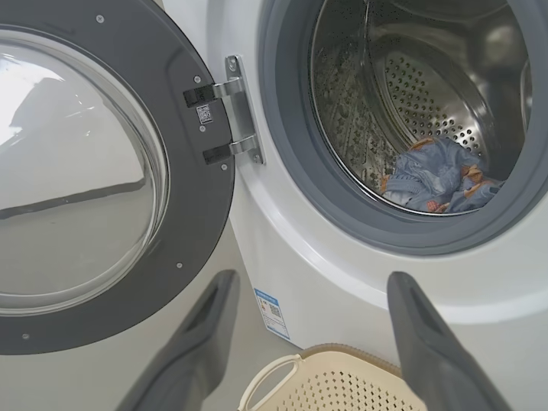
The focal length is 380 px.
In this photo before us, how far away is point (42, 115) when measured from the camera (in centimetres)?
40.0

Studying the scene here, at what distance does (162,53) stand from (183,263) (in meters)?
0.260

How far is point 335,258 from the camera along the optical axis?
51.6cm

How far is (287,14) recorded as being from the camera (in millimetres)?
413

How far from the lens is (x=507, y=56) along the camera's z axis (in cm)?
57.7

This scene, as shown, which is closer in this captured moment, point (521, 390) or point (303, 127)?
point (521, 390)

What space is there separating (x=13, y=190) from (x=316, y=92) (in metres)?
0.376

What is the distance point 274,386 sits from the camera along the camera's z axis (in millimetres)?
505

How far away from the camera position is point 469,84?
635mm

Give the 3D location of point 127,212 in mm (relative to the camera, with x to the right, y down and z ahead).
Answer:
(-178, 10, 470)

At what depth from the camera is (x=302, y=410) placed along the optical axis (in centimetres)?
53.4

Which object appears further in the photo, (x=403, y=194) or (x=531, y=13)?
(x=403, y=194)

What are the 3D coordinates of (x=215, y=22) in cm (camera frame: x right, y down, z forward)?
(-6.8, -21.5, 47.6)

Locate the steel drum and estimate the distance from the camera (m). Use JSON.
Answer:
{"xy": [449, 64], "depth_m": 0.648}

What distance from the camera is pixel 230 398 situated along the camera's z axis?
2.112 ft

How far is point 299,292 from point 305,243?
95mm

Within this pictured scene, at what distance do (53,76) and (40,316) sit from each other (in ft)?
0.922

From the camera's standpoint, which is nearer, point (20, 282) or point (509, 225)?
point (509, 225)
